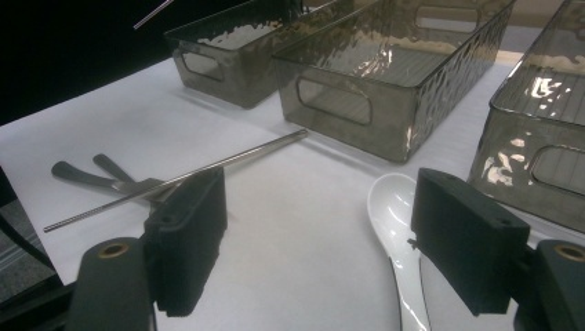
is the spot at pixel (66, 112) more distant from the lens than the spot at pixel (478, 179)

yes

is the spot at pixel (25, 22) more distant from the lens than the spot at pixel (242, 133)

yes

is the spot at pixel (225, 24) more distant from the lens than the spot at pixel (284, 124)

yes

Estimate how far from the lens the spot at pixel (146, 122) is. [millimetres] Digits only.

387

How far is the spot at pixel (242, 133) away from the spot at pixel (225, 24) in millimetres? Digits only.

237

